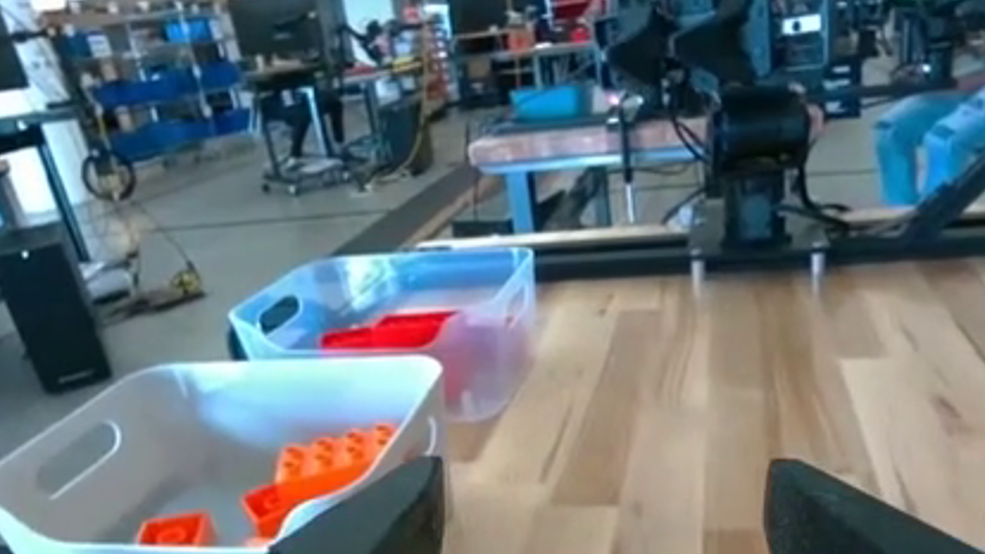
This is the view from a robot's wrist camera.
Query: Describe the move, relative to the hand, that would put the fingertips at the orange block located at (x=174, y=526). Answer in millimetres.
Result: 202 millimeters left, then 157 millimeters down, then 243 millimeters forward.
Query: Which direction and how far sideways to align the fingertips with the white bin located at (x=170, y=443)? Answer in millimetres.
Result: 237 millimeters left.
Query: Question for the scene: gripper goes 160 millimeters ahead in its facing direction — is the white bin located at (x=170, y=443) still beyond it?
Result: Yes.
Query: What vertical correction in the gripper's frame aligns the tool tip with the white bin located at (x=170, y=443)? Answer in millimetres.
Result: 145 millimeters down.
